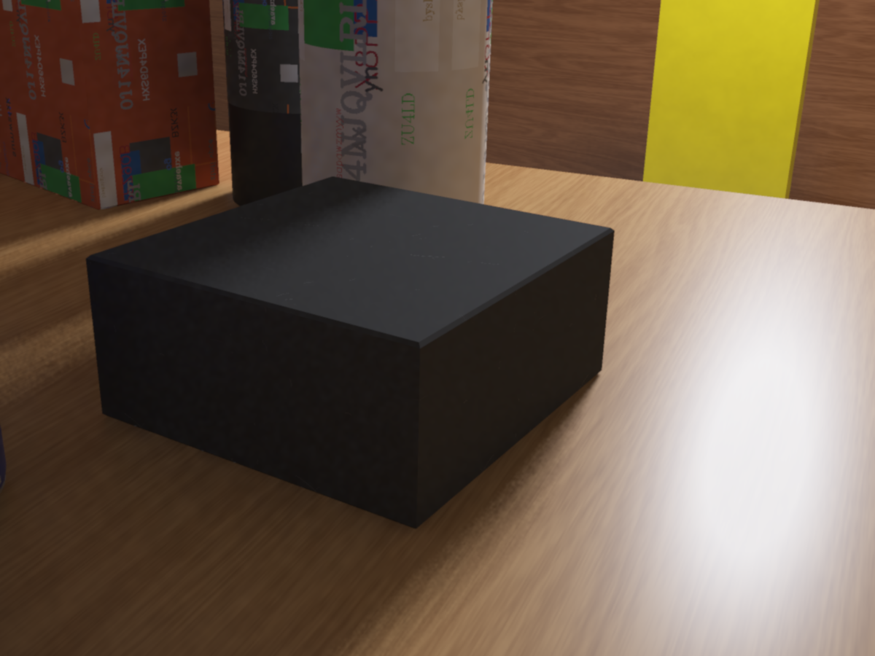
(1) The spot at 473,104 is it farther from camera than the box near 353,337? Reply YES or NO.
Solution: YES
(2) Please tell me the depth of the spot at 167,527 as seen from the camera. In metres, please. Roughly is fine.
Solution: 0.21 metres or so.
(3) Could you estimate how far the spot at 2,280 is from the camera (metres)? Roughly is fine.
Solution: Roughly 0.34 metres from the viewpoint.
